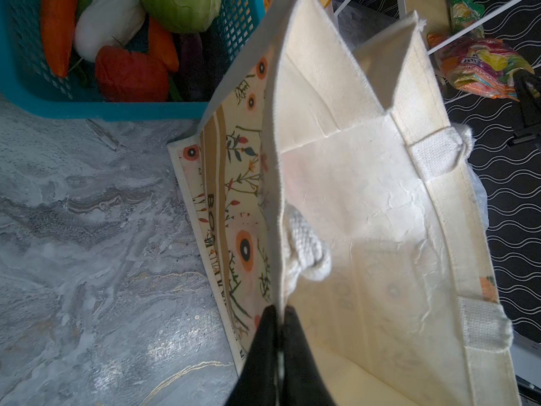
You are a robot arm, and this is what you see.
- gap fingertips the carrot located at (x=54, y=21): 34.1 cm
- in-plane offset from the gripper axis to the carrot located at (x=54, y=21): Left: 22.9 cm; up: 12.7 cm
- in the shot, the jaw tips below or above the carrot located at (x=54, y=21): Below
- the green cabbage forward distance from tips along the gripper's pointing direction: 26.6 cm
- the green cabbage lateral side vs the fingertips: Left
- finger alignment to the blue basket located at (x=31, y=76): Left: 21.7 cm; up: 8.1 cm
